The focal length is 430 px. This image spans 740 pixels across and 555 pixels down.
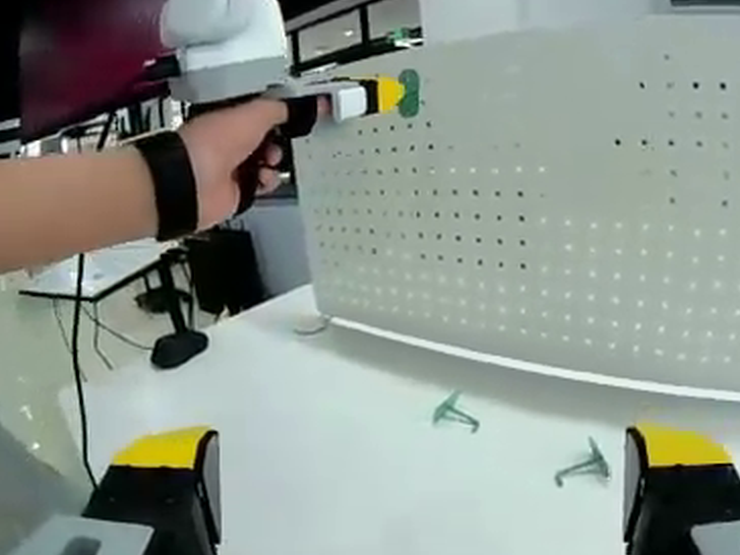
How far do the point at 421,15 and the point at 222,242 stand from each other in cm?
206.1

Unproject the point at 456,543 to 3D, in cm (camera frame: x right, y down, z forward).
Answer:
(5.6, 19.5, 26.4)

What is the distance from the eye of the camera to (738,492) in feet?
0.193

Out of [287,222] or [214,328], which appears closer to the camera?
[214,328]

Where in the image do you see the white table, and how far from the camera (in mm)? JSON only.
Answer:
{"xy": [375, 543], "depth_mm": 276}

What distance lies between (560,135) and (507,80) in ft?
0.251

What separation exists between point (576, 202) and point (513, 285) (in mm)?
118

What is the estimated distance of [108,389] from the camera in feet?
1.699

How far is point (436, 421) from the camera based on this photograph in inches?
16.03

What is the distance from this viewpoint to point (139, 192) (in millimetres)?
196

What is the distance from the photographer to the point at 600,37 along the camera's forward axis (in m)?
0.296

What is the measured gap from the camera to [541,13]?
2.242 m

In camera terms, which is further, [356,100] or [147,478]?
[356,100]

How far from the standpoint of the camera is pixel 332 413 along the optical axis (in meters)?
0.445

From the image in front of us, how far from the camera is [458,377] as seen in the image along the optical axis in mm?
480

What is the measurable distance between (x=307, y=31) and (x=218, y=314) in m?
3.258

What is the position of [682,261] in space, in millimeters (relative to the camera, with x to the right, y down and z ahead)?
(281, -8, 315)

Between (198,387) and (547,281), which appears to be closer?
(547,281)
